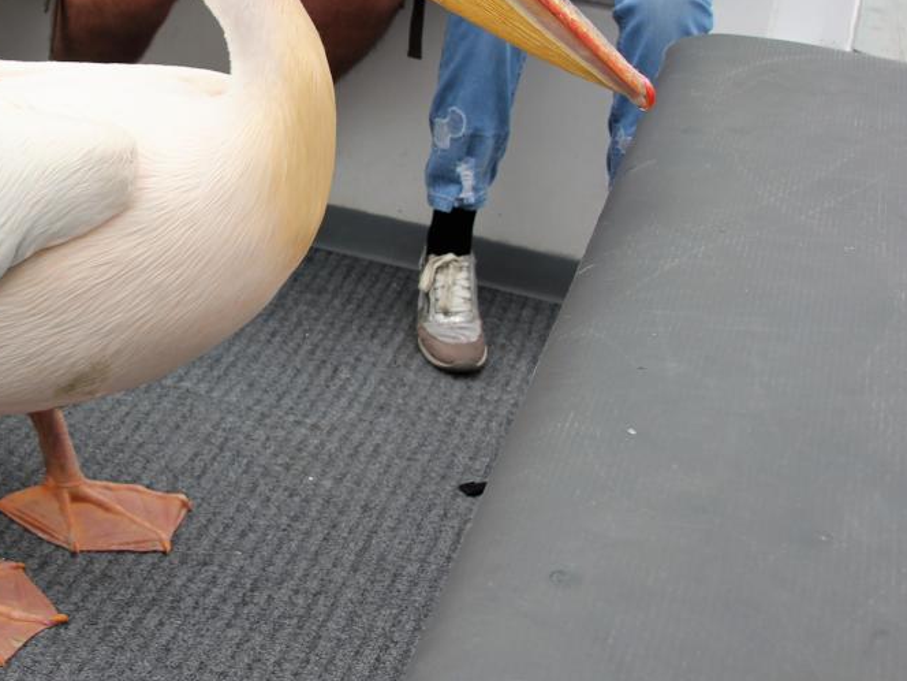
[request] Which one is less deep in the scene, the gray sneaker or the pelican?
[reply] The pelican
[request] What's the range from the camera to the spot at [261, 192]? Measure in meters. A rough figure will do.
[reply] Roughly 1.8 metres
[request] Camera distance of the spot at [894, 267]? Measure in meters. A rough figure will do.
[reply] Roughly 1.5 metres
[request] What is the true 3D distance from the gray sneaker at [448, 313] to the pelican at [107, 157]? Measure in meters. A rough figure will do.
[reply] Roughly 0.8 metres
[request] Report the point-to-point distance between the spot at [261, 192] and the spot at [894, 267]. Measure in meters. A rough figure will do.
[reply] Roughly 0.5 metres
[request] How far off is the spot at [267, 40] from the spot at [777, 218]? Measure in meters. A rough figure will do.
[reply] Roughly 0.4 metres
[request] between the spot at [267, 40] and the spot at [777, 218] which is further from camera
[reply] The spot at [267, 40]
